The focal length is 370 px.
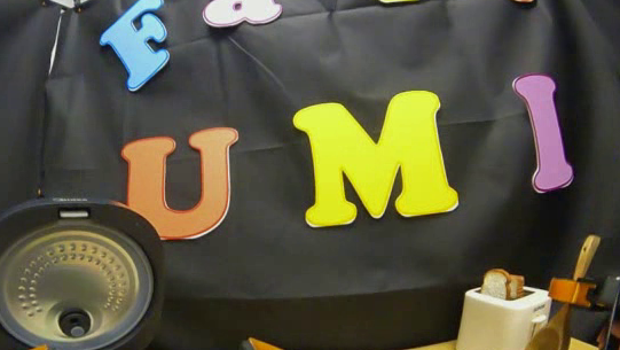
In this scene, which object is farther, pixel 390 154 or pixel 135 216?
pixel 390 154

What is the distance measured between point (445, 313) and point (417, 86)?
53.0cm

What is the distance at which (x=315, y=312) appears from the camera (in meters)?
0.708

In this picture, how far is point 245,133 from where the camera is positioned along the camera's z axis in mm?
797

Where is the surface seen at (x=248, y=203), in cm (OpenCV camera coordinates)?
(-13.0, 6.9, 76.1)

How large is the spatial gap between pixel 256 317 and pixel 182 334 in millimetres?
178

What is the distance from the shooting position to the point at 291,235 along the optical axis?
737mm

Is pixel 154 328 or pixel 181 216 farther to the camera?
pixel 181 216

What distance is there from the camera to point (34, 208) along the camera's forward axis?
0.851 ft

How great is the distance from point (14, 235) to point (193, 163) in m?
0.554

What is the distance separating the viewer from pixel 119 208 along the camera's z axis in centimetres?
31.9

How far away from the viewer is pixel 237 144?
0.795m

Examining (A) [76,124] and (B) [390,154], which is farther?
(A) [76,124]

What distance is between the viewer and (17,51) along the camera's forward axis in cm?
75.5

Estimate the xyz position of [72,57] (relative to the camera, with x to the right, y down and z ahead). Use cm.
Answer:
(-67.7, -42.9, 87.9)

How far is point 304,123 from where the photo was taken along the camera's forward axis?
0.772m

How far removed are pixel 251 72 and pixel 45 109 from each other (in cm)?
61.5
